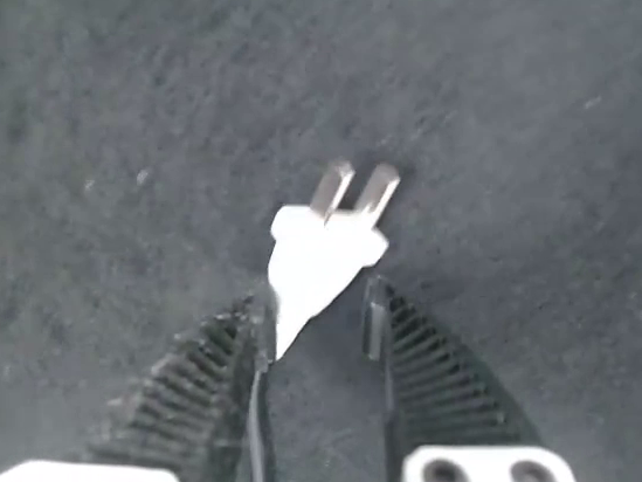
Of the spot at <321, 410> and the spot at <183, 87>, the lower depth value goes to the spot at <183, 87>.
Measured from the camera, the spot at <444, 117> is 11.6 centimetres away.
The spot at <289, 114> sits 11.5 centimetres from the camera.
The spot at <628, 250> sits 12.9 centimetres from the camera.
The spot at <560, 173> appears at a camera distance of 12.1 centimetres.
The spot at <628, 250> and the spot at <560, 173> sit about 2.7 centimetres from each other.
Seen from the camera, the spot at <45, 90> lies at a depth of 11.2 centimetres.
